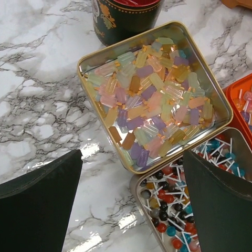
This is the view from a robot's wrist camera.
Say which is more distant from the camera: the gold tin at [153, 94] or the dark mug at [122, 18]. The gold tin.
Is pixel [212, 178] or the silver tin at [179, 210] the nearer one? Pixel [212, 178].
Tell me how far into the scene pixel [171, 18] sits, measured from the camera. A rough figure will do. Roughly 0.38 m.
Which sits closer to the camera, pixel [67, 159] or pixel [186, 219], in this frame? Pixel [67, 159].
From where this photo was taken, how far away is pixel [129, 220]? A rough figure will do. Roughly 0.31 m.
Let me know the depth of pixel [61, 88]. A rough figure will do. Roughly 0.33 m.
